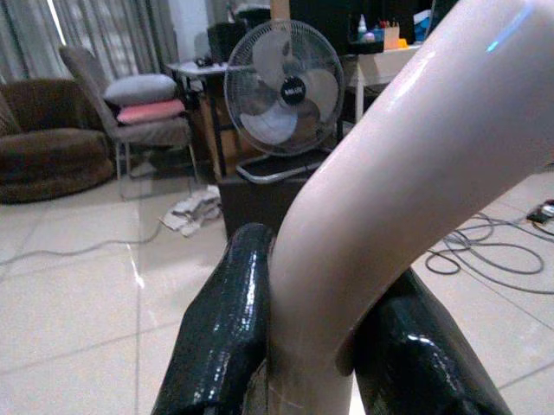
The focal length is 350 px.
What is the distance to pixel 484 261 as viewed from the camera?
114.5 centimetres

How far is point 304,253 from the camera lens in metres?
0.061

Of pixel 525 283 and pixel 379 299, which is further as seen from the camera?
pixel 525 283

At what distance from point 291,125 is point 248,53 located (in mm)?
267

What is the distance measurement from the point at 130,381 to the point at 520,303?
1.072m

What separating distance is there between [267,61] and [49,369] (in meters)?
1.076

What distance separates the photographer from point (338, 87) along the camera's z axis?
1221 millimetres

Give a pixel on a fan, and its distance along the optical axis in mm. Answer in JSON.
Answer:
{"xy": [283, 86], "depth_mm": 1138}

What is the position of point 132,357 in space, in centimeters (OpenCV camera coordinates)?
(-38.5, 41.1, 93.6)

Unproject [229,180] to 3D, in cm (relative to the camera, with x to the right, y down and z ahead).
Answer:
(-16.7, -8.5, 124.8)

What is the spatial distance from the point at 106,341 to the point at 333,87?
1070 mm

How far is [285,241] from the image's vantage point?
0.213ft

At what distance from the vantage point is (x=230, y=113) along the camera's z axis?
1134mm

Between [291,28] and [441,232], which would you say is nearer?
[441,232]

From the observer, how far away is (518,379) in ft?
2.630

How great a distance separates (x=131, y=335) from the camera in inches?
39.37

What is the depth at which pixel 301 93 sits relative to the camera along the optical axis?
1.155 m

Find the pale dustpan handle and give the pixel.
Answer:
(389, 190)

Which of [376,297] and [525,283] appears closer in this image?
[376,297]
